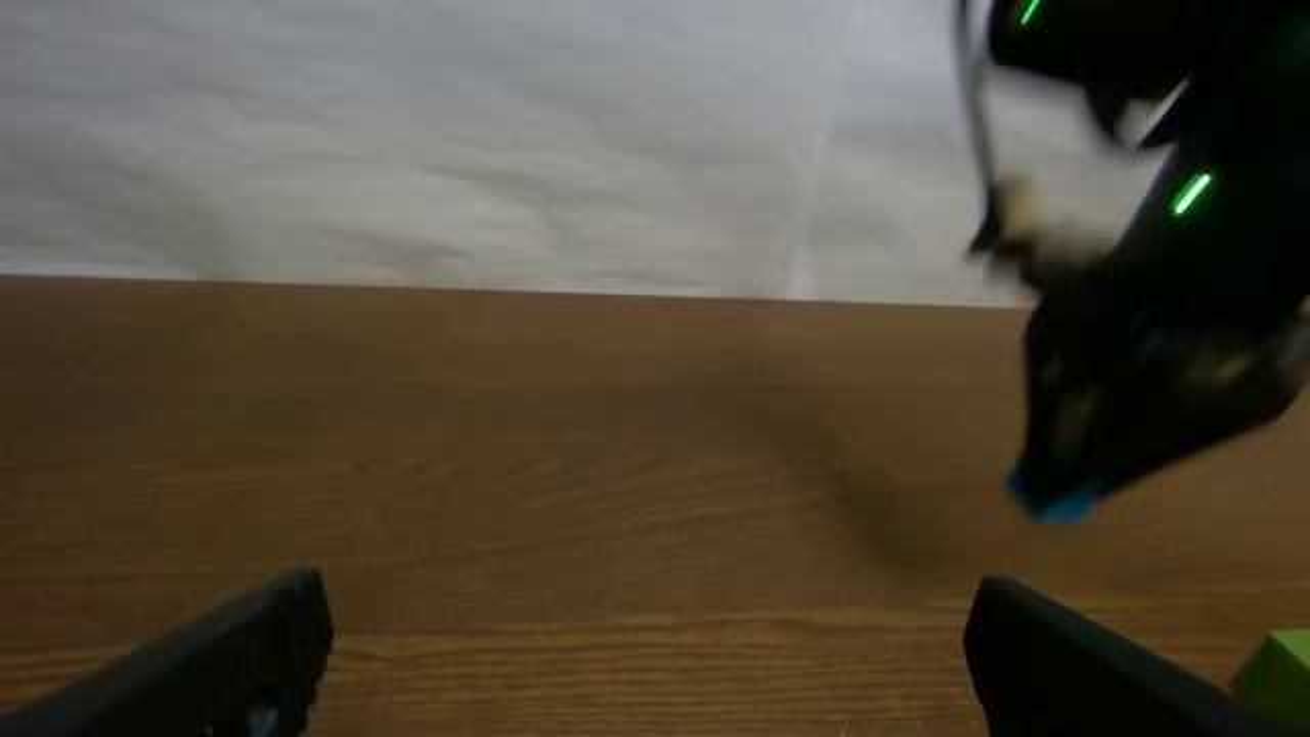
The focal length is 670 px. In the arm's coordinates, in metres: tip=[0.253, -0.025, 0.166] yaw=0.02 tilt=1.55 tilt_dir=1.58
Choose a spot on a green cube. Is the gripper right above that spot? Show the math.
Green cube: pixel (1278, 666)
Going straight down, the gripper lands: below the picture
Gap right in the picture ~ 0.285 m
Gap up in the picture ~ 0.141 m
Picture right, in the arm's axes = (cos(yaw), sin(yaw)) = (cos(0.02), sin(0.02)) = (1.000, 0.020)
Picture up, in the arm's axes = (-sin(yaw), cos(yaw)) = (-0.020, 1.000)
Move = gap right * picture right + gap up * picture up = 0.285 * (1.000, 0.020) + 0.141 * (-0.020, 1.000) = (0.282, 0.147) m
Target = tip + move = (0.253, -0.025) + (0.282, 0.147) = (0.535, 0.122) m
Distance to move = sqrt(0.282**2 + 0.147**2) = 0.318 m
Lined up (within 0.02 m)? 0.318 >= 0.02, so no
